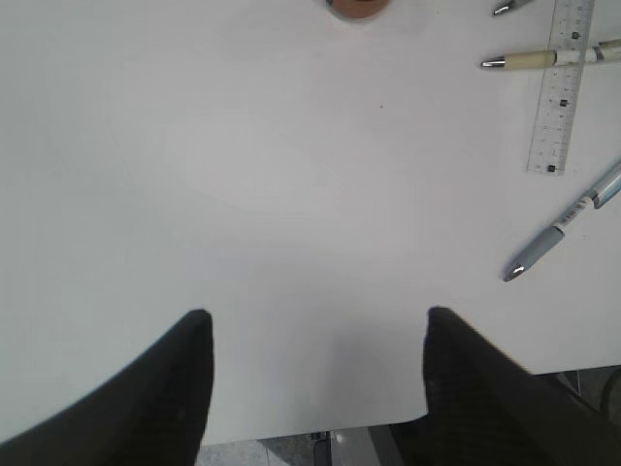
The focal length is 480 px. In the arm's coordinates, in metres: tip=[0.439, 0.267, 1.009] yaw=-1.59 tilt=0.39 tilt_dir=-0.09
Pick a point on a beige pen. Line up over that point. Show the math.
Beige pen: pixel (606, 52)
Where the gripper would land: (306, 265)
Error right in the image ≈ 0.226 m
Error up in the image ≈ 0.161 m
Image right, in the arm's axes = (cos(yaw), sin(yaw)) = (cos(-1.59), sin(-1.59)) = (-0.019, -1.000)
Image up, in the arm's axes = (-sin(yaw), cos(yaw)) = (1.000, -0.019)
Move = error right * image right + error up * image up = 0.226 * (-0.019, -1.000) + 0.161 * (1.000, -0.019) = (0.157, -0.229) m
Goal = tip + move = (0.439, 0.267) + (0.157, -0.229) = (0.596, 0.038) m
Distance to move = sqrt(0.157^2 + (-0.229)^2) = 0.278 m
Lined up before the move (within 0.02 m)? 0.278 >= 0.02, so no
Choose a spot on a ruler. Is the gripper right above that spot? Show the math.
Ruler: pixel (572, 15)
Where the gripper would land: (306, 265)
Error right in the image ≈ 0.201 m
Error up in the image ≈ 0.192 m
Image right, in the arm's axes = (cos(yaw), sin(yaw)) = (cos(-1.59), sin(-1.59)) = (-0.019, -1.000)
Image up, in the arm's axes = (-sin(yaw), cos(yaw)) = (1.000, -0.019)
Move = error right * image right + error up * image up = 0.201 * (-0.019, -1.000) + 0.192 * (1.000, -0.019) = (0.188, -0.205) m
Goal = tip + move = (0.439, 0.267) + (0.188, -0.205) = (0.627, 0.062) m
Distance to move = sqrt(0.188^2 + (-0.205)^2) = 0.278 m
Lined up (within 0.02 m)? 0.278 >= 0.02, so no
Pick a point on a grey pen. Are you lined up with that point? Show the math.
Grey pen: pixel (603, 191)
Where the gripper would land: (306, 265)
Error right in the image ≈ 0.221 m
Error up in the image ≈ 0.056 m
Image right, in the arm's axes = (cos(yaw), sin(yaw)) = (cos(-1.59), sin(-1.59)) = (-0.019, -1.000)
Image up, in the arm's axes = (-sin(yaw), cos(yaw)) = (1.000, -0.019)
Move = error right * image right + error up * image up = 0.221 * (-0.019, -1.000) + 0.056 * (1.000, -0.019) = (0.052, -0.222) m
Goal = tip + move = (0.439, 0.267) + (0.052, -0.222) = (0.491, 0.045) m
Distance to move = sqrt(0.052^2 + (-0.222)^2) = 0.228 m
Lined up (within 0.02 m)? 0.228 >= 0.02, so no
